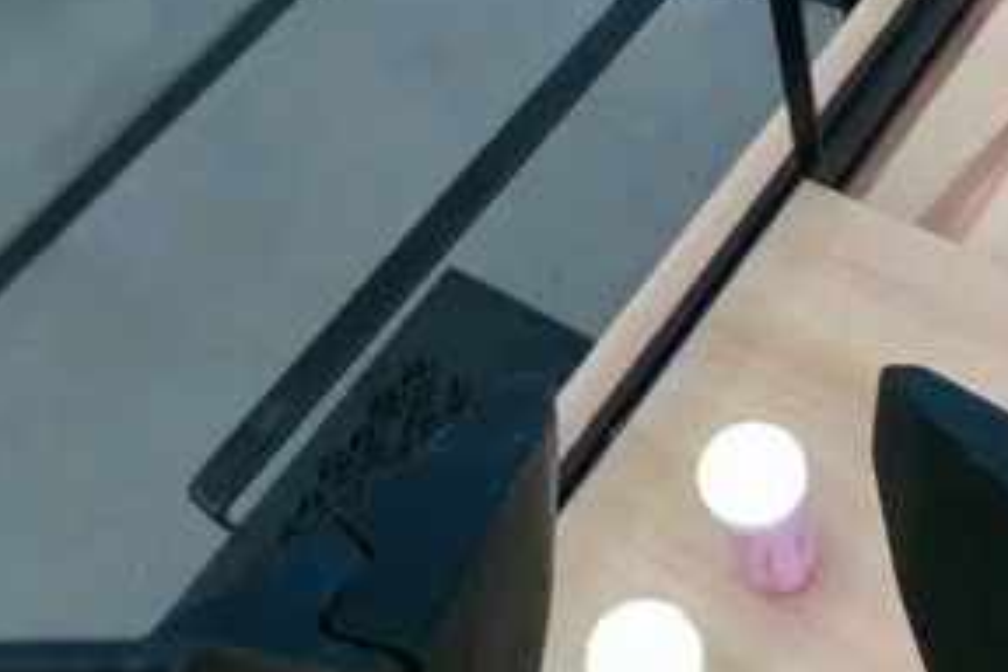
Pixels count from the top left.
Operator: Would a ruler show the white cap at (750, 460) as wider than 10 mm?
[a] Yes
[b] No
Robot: a
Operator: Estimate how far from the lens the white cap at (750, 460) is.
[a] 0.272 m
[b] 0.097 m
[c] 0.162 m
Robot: a
